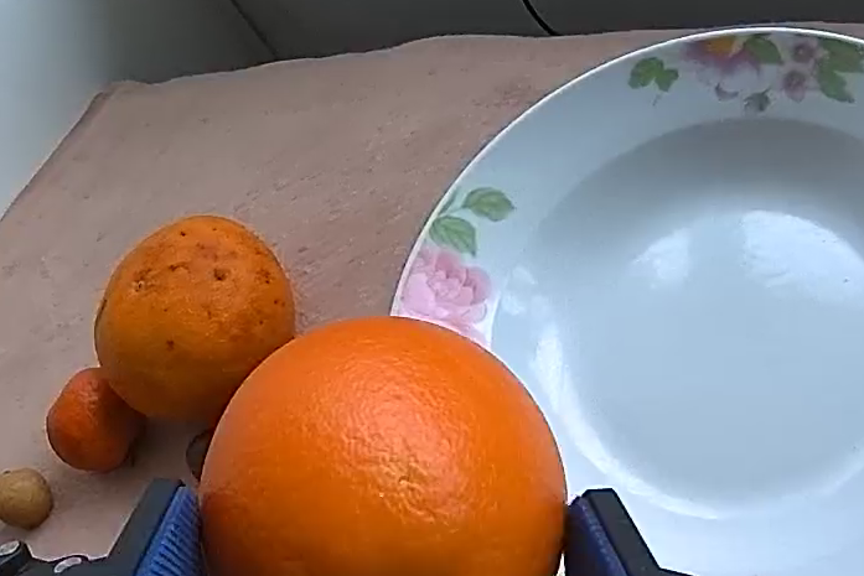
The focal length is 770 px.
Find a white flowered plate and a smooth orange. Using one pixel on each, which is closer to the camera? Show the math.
White flowered plate: at (779, 280), depth ≈ 18.5 cm
Smooth orange: at (379, 498), depth ≈ 10.0 cm
Compare the depths: 10.0 < 18.5
Answer: smooth orange
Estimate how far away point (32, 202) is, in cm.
45.6
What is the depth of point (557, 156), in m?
0.22
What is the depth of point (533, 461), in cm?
11.1
